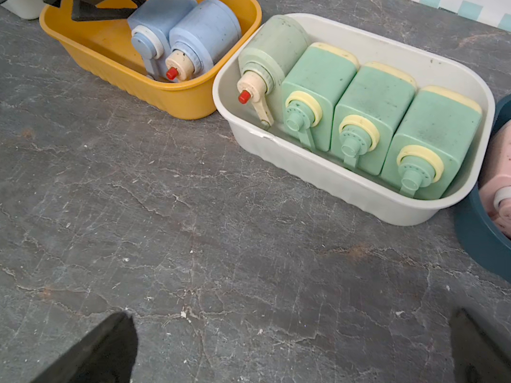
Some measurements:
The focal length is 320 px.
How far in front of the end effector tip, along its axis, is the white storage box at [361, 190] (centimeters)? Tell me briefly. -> About 16.3 cm, forward only.
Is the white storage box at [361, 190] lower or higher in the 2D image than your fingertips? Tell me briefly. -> In the 2D image, the white storage box at [361, 190] appears higher than the fingertips.
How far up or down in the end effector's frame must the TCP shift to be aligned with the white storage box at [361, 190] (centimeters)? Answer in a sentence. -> It's 5.5 cm down in the gripper's frame.
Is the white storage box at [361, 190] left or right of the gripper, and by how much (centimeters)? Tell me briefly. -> Maybe 5.7 cm to the right.
